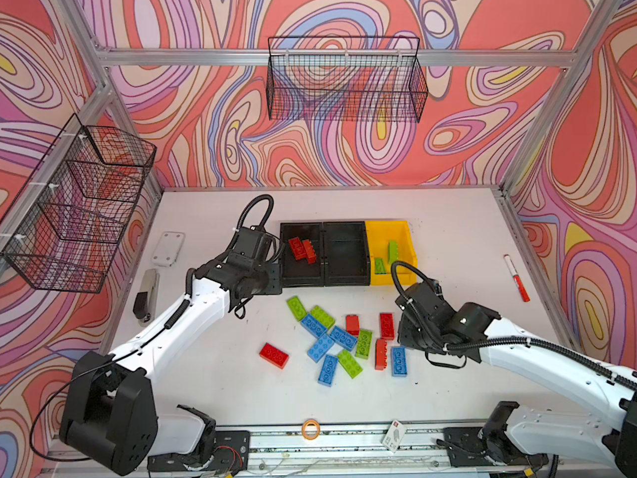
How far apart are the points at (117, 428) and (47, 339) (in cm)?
49.4
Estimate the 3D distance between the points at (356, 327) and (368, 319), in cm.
5.1
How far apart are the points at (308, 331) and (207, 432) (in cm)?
32.7
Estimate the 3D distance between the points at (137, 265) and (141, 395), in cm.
75.0
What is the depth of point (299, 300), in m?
0.963
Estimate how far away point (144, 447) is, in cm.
44.7
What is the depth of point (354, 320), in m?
0.911
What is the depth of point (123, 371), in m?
0.434
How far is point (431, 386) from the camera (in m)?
0.841
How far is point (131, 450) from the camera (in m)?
0.420
